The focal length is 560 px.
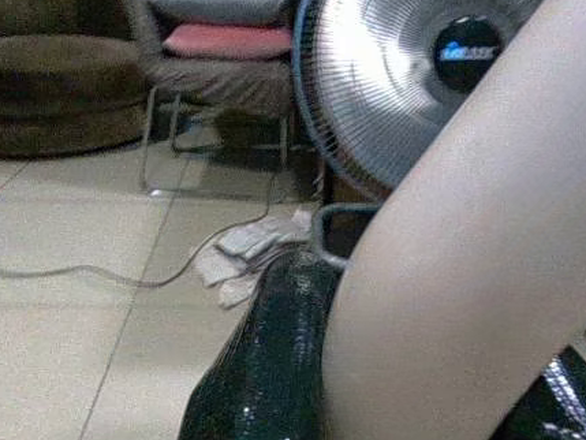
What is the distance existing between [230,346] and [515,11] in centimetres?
73.0

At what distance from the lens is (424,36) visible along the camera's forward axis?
2.274 feet

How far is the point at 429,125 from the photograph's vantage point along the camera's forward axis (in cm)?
70.6

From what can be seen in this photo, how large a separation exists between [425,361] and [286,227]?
124.0cm

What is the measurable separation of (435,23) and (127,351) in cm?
77.2

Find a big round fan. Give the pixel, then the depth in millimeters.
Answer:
(436, 43), 685 millimeters

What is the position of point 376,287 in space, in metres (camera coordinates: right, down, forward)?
(0.009, 0.007, 0.059)

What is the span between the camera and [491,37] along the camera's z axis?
67.4cm

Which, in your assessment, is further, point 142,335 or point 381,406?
point 142,335

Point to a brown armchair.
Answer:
[12,49]

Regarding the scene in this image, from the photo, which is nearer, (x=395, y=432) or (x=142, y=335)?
(x=395, y=432)

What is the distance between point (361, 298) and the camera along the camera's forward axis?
0.060 m

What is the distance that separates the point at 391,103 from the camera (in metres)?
0.708

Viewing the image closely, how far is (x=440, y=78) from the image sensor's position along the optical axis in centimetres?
69.1

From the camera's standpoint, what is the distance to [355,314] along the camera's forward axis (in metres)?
0.061

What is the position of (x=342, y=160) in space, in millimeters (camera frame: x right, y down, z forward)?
(68, -81, 748)

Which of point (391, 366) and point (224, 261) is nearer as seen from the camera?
point (391, 366)

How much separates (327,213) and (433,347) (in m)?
0.831

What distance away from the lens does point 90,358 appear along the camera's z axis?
1.019 meters
